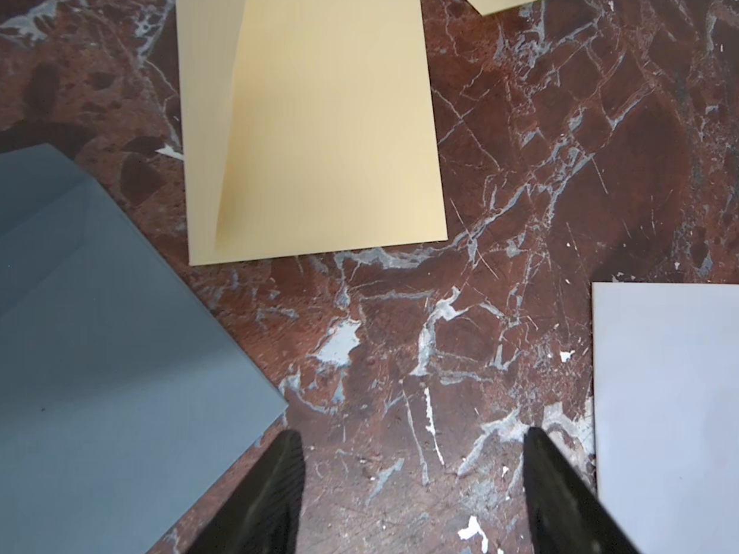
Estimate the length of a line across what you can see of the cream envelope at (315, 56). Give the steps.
Physical size ≈ 11.0 cm
Edges: (179, 67), (424, 48)
Apparent size = √((424 - 179)² + (67 - 48)²) = 246 px
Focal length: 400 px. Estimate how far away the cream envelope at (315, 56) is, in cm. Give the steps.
Depth = focal length · physical size / apparent size = 400 · 11.0 / 246 = 17.9 cm
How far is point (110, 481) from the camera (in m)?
0.14
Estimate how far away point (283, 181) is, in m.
0.17
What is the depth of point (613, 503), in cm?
20.9
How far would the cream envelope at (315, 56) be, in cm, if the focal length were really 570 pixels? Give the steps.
Depth = focal length · physical size / apparent size = 570 · 11.0 / 246 = 25.5 cm
